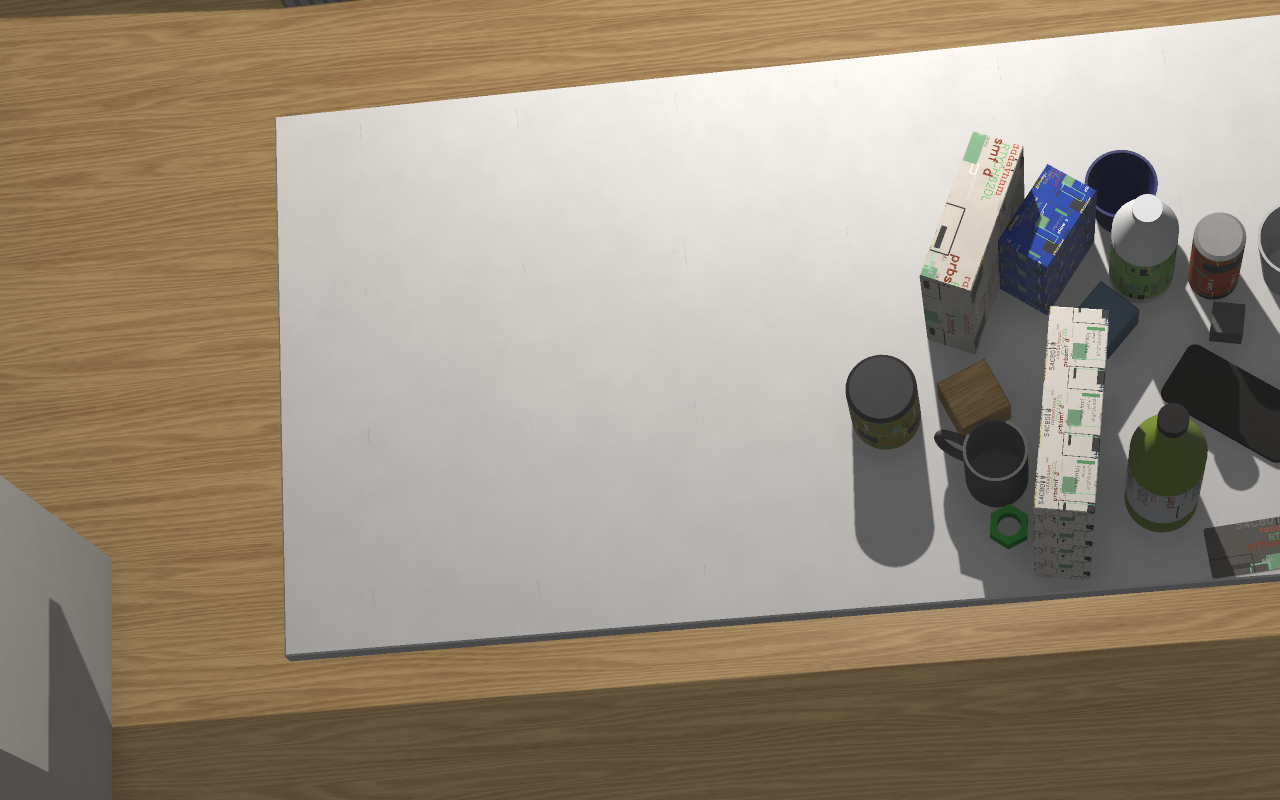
<question>how about the mug at (x=991, y=460), is it farther than 19 feet from the camera
(a) Yes (b) No</question>
<answer>b</answer>
<question>Say whether the nut at (x=1010, y=513) sits closer to the lens than the spot at pixel (x=1164, y=597) does.
(a) Yes (b) No</question>
<answer>a</answer>
<question>depth from camera for the box at (x=1047, y=239)
(a) 10 feet (b) 15 feet (c) 6 feet (d) 22 feet</question>
<answer>a</answer>
<question>depth from camera for the spot at pixel (x=1057, y=561)
(a) 10 feet (b) 18 feet (c) 5 feet</question>
<answer>a</answer>
<question>distance camera the bottle at (x=1143, y=249)
(a) 10 feet (b) 21 feet</question>
<answer>a</answer>
<question>Checking: how far is the spot at pixel (x=765, y=279) from my camera right now?
(a) 10 feet (b) 30 feet (c) 6 feet (d) 18 feet</question>
<answer>a</answer>
<question>The spot at pixel (x=1210, y=388) nearer to the lens than the spot at pixel (x=820, y=769)?
(a) No (b) Yes</question>
<answer>b</answer>
